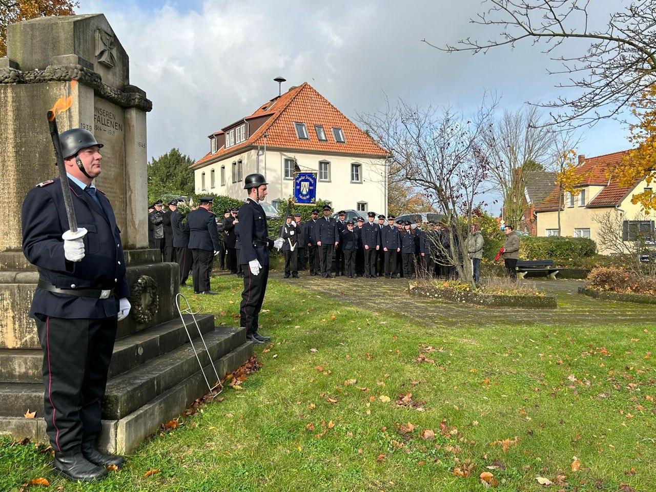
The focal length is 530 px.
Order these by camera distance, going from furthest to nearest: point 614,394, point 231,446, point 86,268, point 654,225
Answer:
point 654,225
point 614,394
point 231,446
point 86,268

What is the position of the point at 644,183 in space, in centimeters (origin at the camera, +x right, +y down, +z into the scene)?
(2295, -455, 3866)

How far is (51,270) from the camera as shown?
349 centimetres

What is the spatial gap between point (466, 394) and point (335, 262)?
13.6 metres

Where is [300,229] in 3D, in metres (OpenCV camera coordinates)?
(-0.96, -0.57, 18.67)

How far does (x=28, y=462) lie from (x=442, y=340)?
547 cm

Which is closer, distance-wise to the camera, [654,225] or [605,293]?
[605,293]

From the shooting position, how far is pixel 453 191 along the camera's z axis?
13.2 meters

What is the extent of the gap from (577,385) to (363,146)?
39.2m

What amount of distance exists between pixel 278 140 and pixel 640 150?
1232 inches

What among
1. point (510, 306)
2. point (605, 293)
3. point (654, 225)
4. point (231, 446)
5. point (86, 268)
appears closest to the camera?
point (86, 268)

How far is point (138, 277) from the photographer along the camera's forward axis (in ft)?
18.1

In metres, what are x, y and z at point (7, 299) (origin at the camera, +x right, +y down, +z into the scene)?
(-2.74, 0.45, 4.56)

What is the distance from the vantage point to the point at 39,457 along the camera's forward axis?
381cm

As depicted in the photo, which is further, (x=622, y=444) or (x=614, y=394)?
(x=614, y=394)

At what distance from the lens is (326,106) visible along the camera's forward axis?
148 ft

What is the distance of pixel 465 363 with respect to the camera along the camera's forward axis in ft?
22.3

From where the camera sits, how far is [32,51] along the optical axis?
5066 millimetres

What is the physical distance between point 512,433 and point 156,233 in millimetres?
13384

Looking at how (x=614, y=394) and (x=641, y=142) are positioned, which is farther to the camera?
(x=641, y=142)

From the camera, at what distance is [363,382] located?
6020mm

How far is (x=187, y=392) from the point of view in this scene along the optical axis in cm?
509

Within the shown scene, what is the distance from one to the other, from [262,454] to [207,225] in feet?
27.4
